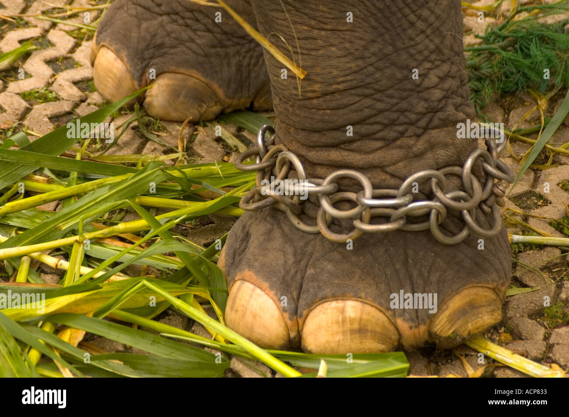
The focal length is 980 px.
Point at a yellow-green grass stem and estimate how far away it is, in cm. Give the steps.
Pixel: (226, 333)
Edge pixels: (142, 280), (297, 376)
Apparent size = √((297 − 142)² + (376 − 280)²) = 182 px
Actual size ≈ 20.0 cm
Depth = focal length × actual size / apparent size = 980 × 20.0 / 182 = 107.7 cm
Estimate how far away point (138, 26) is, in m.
1.560
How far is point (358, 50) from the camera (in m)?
1.054
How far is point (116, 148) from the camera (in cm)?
152.7
